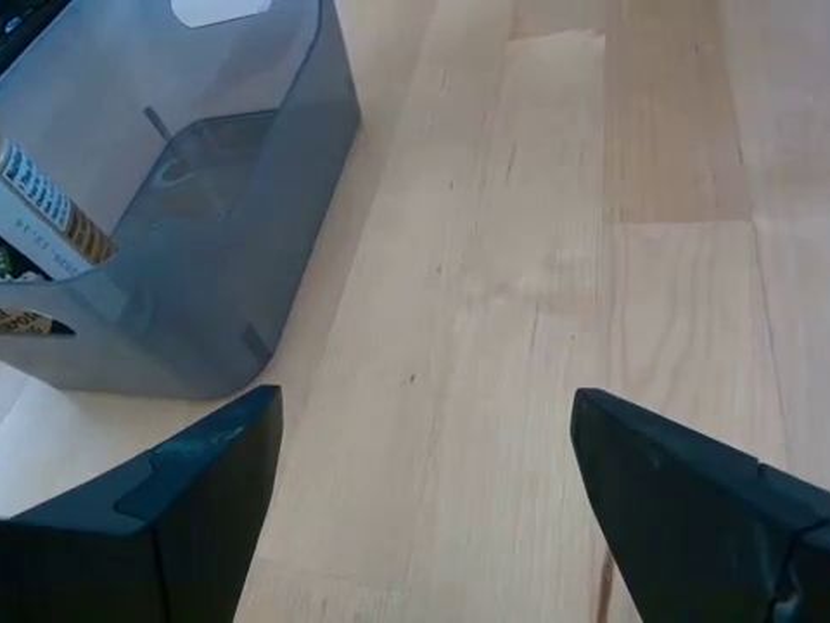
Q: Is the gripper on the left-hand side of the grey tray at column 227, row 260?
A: no
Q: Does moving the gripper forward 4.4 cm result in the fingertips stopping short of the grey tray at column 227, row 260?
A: yes
